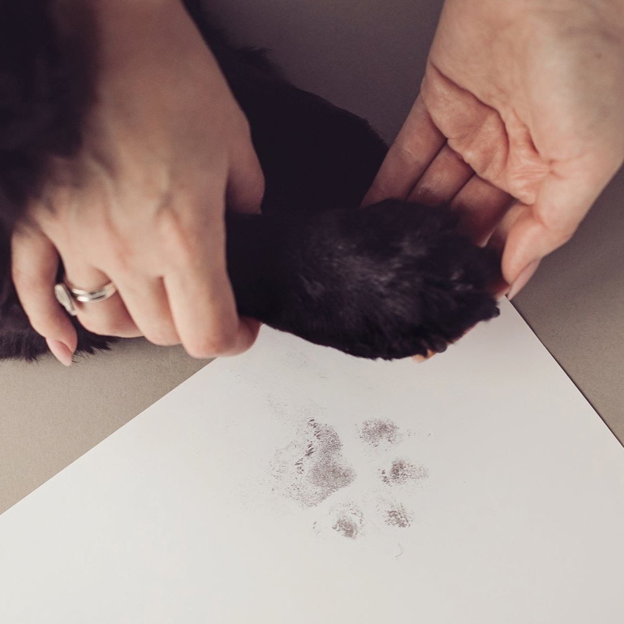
[request] How far from the camera would you say the silver ring at pixel x=81, y=295 is? Tell me briefly.
[reply] Its depth is about 31.4 cm.
[request] From the image, estimate how long the silver ring at pixel x=81, y=295 really is. Tell me briefly.
[reply] Maybe 2.0 cm.
